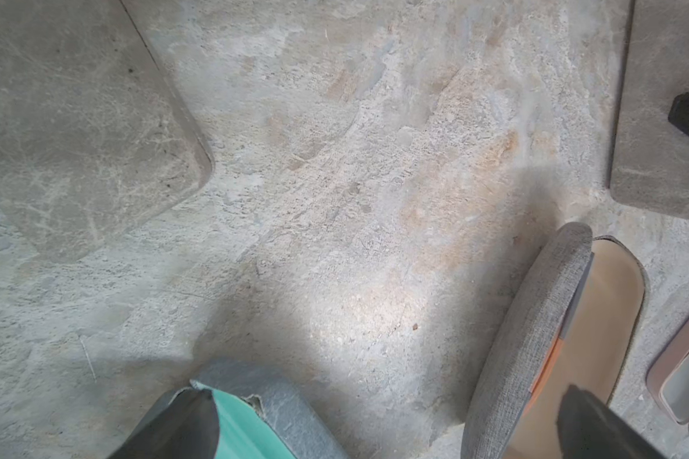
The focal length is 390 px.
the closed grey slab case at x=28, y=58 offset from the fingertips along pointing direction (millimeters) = 71
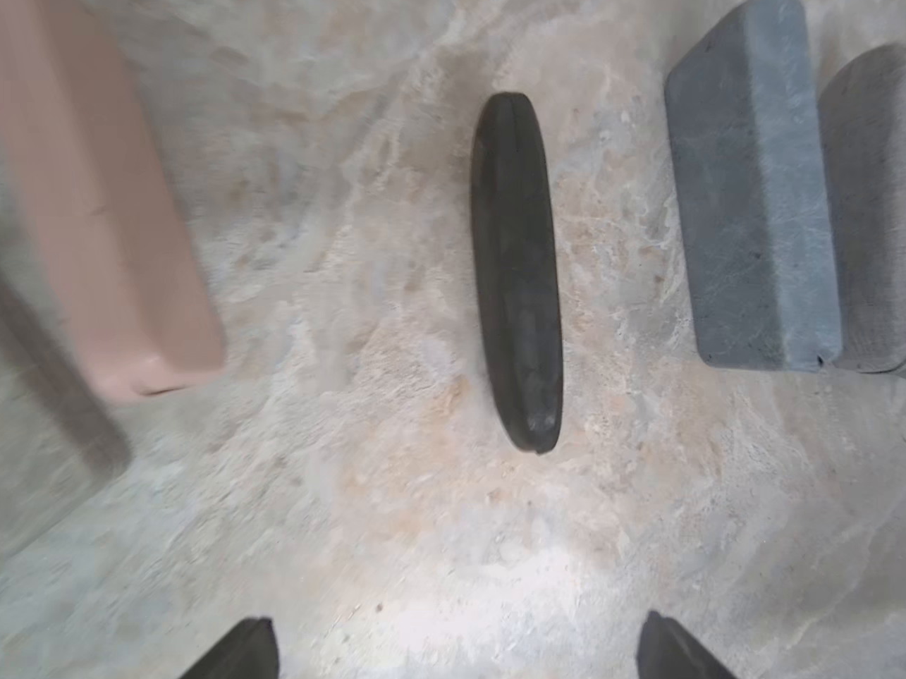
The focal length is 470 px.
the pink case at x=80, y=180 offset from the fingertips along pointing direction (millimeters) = 113
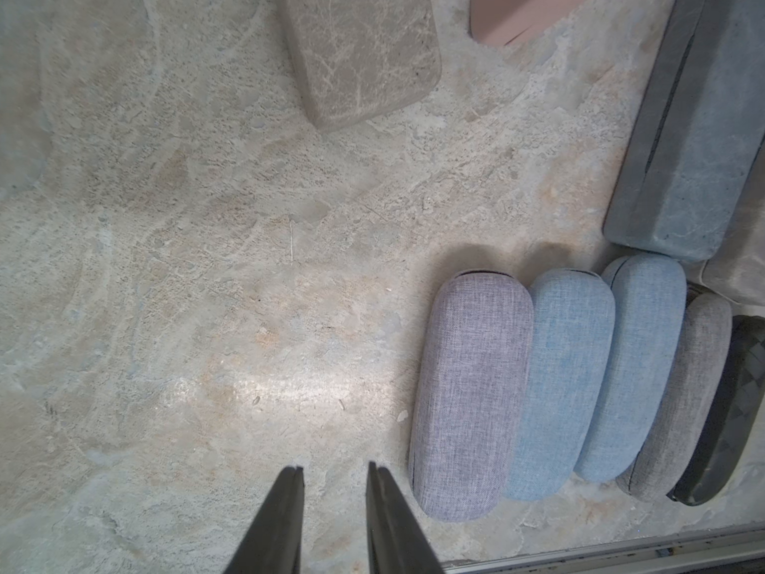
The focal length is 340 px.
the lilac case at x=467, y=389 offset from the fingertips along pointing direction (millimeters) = 93
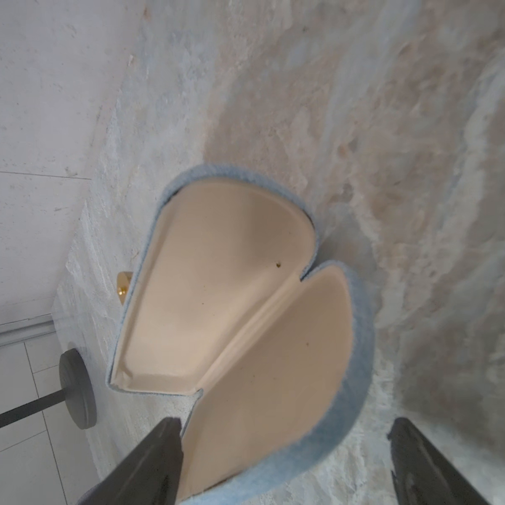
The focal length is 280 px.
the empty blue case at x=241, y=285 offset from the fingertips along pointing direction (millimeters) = 55
